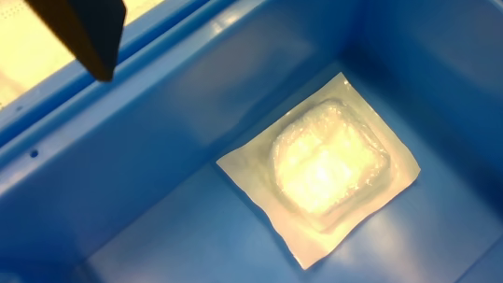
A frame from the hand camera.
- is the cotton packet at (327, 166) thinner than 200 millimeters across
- yep
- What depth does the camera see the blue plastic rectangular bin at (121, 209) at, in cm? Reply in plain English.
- The z-distance from the camera to the blue plastic rectangular bin at (121, 209) is 27 centimeters.
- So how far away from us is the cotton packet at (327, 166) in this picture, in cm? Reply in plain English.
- The cotton packet at (327, 166) lies at roughly 30 centimeters from the camera.
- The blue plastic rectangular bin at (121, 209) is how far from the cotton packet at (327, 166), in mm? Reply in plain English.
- distance from the cotton packet at (327, 166) to the blue plastic rectangular bin at (121, 209) is roughly 101 millimeters
